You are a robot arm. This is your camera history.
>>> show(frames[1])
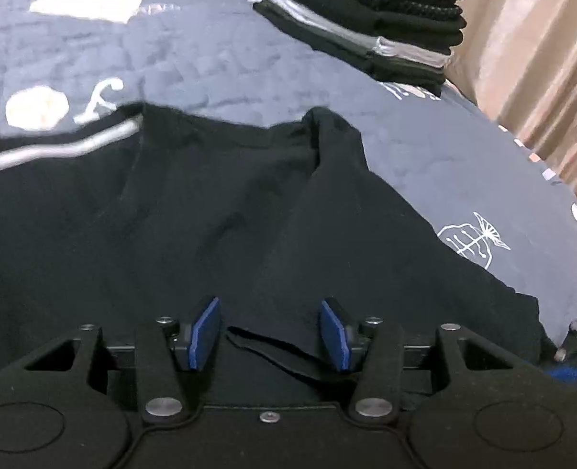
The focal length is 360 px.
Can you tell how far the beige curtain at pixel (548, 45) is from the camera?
That's 91.1 centimeters.

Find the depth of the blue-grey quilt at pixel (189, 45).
Maybe 40.1 centimeters.

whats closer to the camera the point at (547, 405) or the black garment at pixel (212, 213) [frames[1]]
Closer: the point at (547, 405)

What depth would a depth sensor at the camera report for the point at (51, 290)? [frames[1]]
Maybe 14.4 centimeters.

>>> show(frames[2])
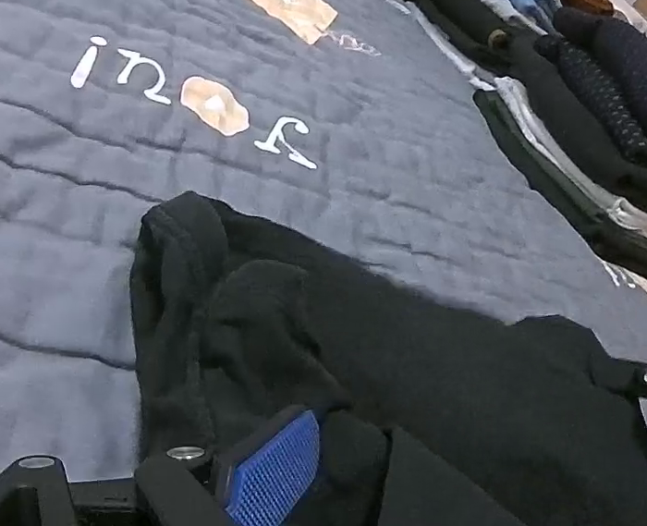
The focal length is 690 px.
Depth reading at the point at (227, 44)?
Approximately 60.3 centimeters.

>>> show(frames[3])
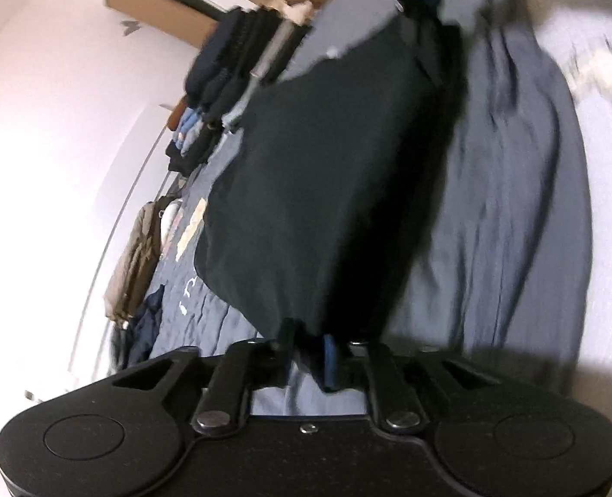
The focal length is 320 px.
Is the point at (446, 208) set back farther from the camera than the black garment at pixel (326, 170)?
no

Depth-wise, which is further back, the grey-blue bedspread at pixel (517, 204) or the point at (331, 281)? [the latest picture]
The point at (331, 281) lies farther out.

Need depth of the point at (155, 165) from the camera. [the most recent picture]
Roughly 175.2 centimeters from the viewpoint.

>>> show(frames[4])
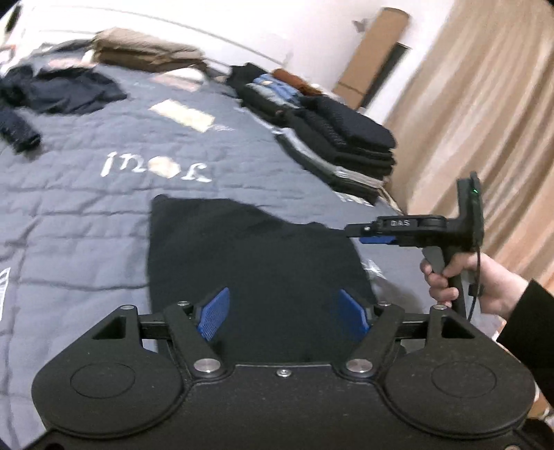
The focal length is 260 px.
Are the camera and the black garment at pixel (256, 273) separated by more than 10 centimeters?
yes

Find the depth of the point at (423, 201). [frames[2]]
Its depth is about 58.5 centimeters.

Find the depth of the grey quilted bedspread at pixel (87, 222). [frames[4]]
Roughly 24.4 centimeters from the viewpoint.

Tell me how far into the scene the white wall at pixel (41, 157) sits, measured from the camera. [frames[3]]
It's 143.4 centimeters away.

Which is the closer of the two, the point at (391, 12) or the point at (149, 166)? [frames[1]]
The point at (149, 166) is closer to the camera.

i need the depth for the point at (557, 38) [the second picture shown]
The camera is 87.6 centimeters from the point at (557, 38).

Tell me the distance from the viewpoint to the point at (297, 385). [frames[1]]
That's 14.7 centimeters.

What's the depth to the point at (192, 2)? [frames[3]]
Approximately 152.7 centimeters.

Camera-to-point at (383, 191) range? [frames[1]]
The camera is 24.6 centimeters from the point at (383, 191).

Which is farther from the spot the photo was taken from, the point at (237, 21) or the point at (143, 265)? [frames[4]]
The farther one is the point at (237, 21).

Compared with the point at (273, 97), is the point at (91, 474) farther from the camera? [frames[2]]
no

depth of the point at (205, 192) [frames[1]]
The depth is 21.2 centimeters.

